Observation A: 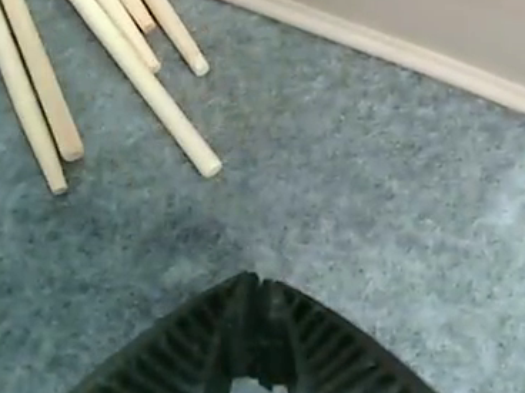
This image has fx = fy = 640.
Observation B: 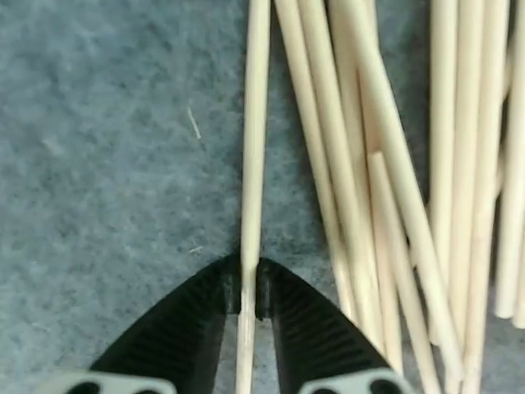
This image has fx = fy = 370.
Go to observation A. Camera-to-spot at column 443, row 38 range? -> 15.9 cm
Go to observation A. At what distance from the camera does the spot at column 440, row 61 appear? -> 16.7 cm
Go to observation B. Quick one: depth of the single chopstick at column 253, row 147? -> 10.0 cm
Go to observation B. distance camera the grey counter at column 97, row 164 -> 10.4 cm
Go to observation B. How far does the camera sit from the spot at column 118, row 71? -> 9.6 cm
